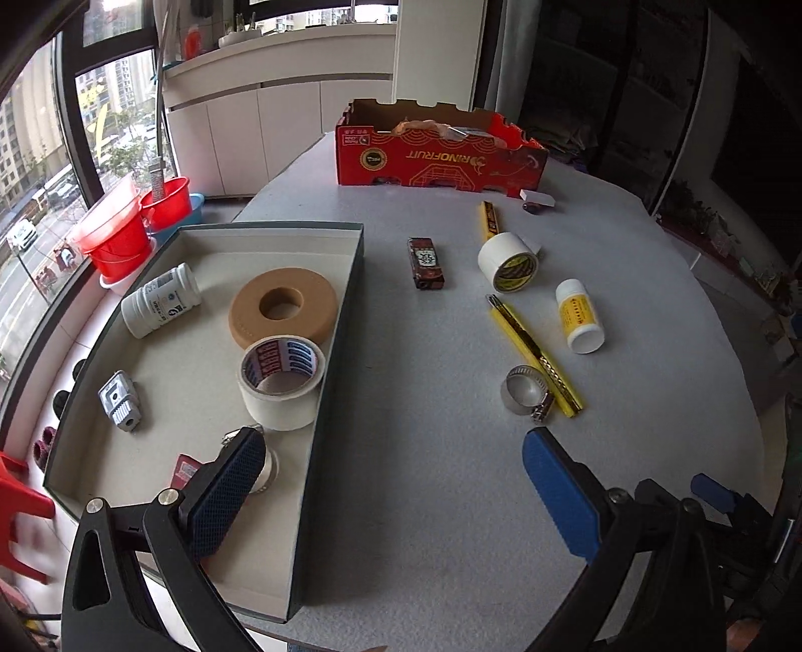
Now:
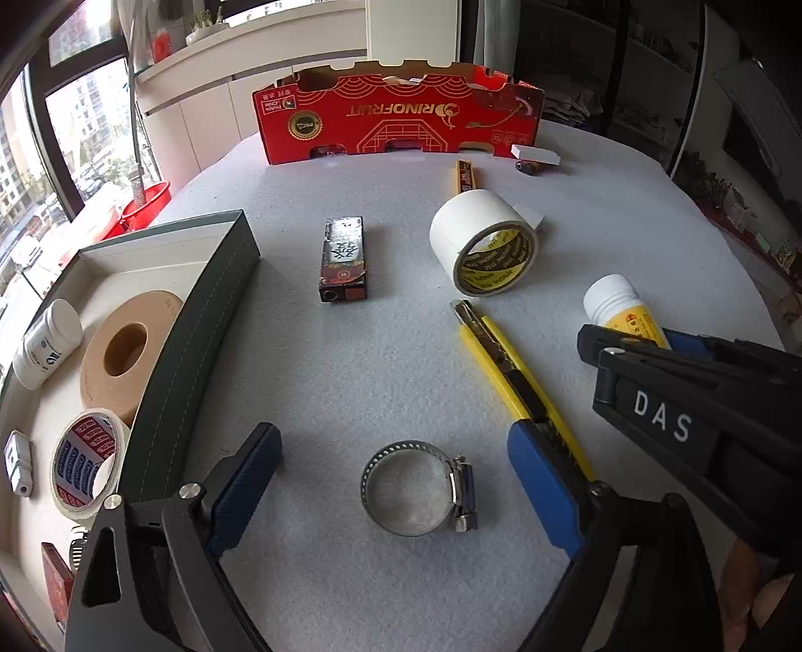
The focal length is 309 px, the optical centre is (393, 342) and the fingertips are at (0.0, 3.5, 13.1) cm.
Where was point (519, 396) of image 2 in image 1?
[525, 343]
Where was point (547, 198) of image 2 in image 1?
[544, 232]
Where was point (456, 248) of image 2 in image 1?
[496, 265]
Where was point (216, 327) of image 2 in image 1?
[352, 296]
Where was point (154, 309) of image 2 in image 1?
[301, 279]
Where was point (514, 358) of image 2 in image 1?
[521, 325]
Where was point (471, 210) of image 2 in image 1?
[505, 244]
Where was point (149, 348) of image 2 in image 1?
[311, 304]
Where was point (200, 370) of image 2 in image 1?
[347, 320]
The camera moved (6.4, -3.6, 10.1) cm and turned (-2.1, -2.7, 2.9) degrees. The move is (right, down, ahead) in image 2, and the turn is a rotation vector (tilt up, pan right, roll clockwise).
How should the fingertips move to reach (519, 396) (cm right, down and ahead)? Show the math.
Match in image 1: (525, 343)
Lens distortion: too large to triangulate
Depth by eye ≈ 11.5 cm
Right of the camera ≈ 5.0 cm
Down from the camera ≈ 2.2 cm
From the fingertips = (right, down, depth) - fingertips = (5.0, 2.2, 11.5) - (0.0, 3.5, 13.1) = (5.0, -1.3, -1.6) cm
Would closing now pinch that exact spot? no
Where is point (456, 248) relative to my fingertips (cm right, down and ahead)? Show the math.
Match in image 1: (496, 265)
Lens distortion: too large to triangulate
Depth by eye ≈ 12.6 cm
Right of the camera ≈ 2.7 cm
Down from the camera ≈ -4.0 cm
From the fingertips = (right, down, depth) - fingertips = (2.7, -4.0, 12.6) - (0.0, 3.5, 13.1) = (2.7, -7.5, -0.5) cm
Would closing now pinch that exact spot? no
